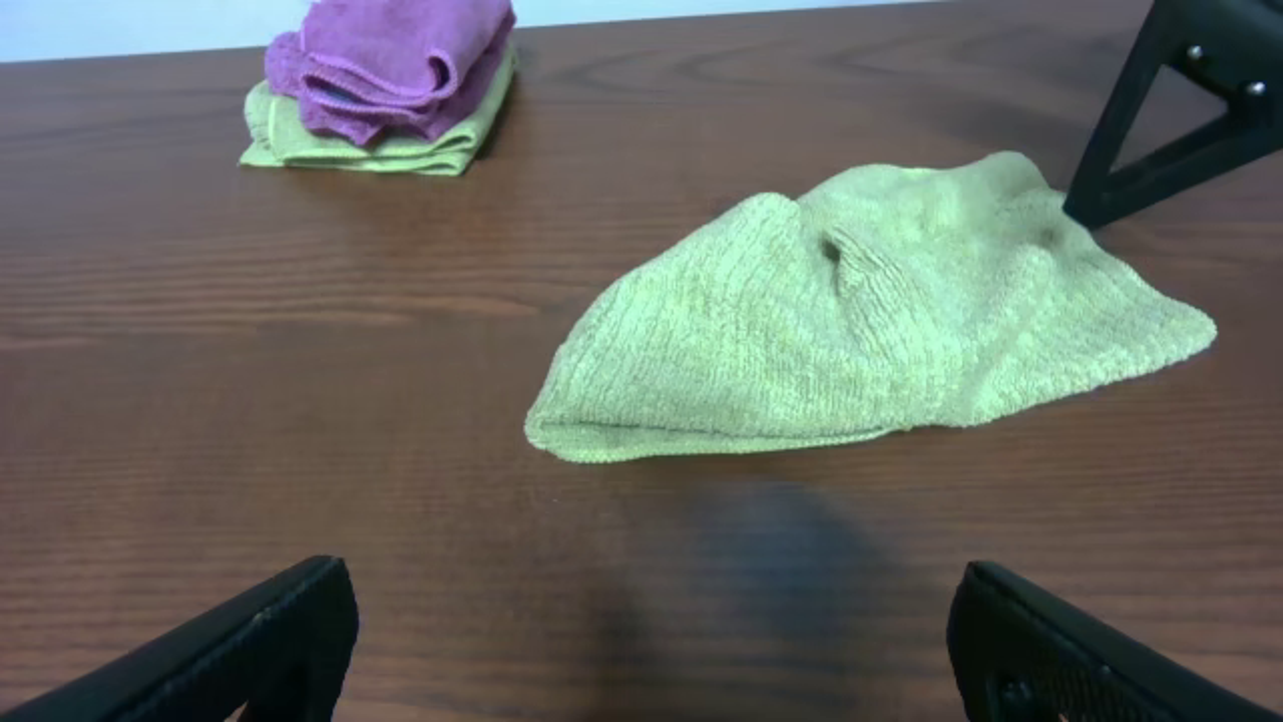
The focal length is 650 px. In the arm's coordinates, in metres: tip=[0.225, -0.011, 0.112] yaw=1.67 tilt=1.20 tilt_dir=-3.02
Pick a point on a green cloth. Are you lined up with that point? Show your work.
Green cloth: pixel (893, 303)
Going straight down, the gripper lands: below the image
Gap right in the image ≈ 0.097 m
Gap up in the image ≈ 0.156 m
Image right, in the arm's axes = (cos(yaw), sin(yaw)) = (cos(1.67), sin(1.67)) = (-0.099, 0.995)
Image up, in the arm's axes = (-sin(yaw), cos(yaw)) = (-0.995, -0.099)
Move = gap right × image right + gap up × image up = 0.097 × (-0.099, 0.995) + 0.156 × (-0.995, -0.099) = (-0.165, 0.081) m
Goal = tip + move = (0.225, -0.011) + (-0.165, 0.081) = (0.060, 0.070) m
Length of the move = √((-0.165)² + 0.081²) = 0.184 m
Lined up (within 0.02 m)? 0.184 ≥ 0.02, so no
